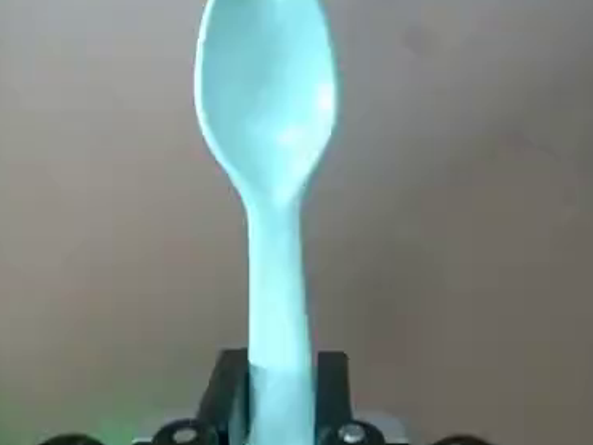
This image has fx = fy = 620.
**Question:** Report the depth value at the point at (489, 225). [meters]
**Answer:** About 0.265m

**Question:** Check: the point at (60, 7) nearer than 0.66m to camera? Yes or no?
**Answer:** Yes

**Question:** The point at (60, 7) from the point at (489, 180), distance, in meters?
**Answer:** About 0.245m

**Question:** Which object has the greater depth, the point at (555, 53) or the point at (16, 36)?
**Answer:** The point at (16, 36)

**Question:** I want to know how far the point at (489, 180) is from the camera. [meters]
**Answer:** About 0.257m

**Question:** Judge whether the point at (204, 404) lies more than 0.067m away from the camera. Yes or no?
**Answer:** Yes

